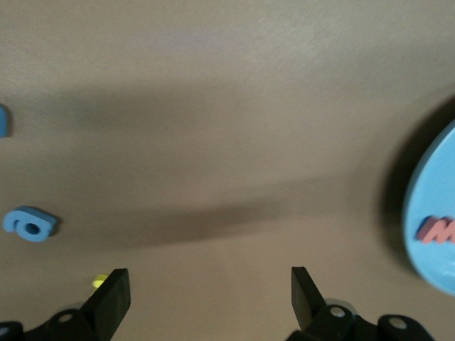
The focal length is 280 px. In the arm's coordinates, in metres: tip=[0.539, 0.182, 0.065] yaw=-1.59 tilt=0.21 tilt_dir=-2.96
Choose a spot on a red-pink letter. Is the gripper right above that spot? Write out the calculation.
Red-pink letter: at (439, 230)
Where the gripper would land: (211, 216)
Offset right in the image ≈ 0.195 m
Offset up in the image ≈ -0.015 m
Image right, in the arm's axes = (cos(yaw), sin(yaw)) = (cos(-1.59), sin(-1.59)) = (-0.019, -1.000)
Image up, in the arm's axes = (-sin(yaw), cos(yaw)) = (1.000, -0.019)
Move = offset right * image right + offset up * image up = 0.195 * (-0.019, -1.000) + (-0.015) * (1.000, -0.019) = (-0.019, -0.195) m
Goal = tip + move = (0.539, 0.182) + (-0.019, -0.195) = (0.520, -0.013) m
Distance to move = sqrt((-0.019)^2 + (-0.195)^2) = 0.196 m
Lined up (within 0.02 m)? 0.196 >= 0.02, so no
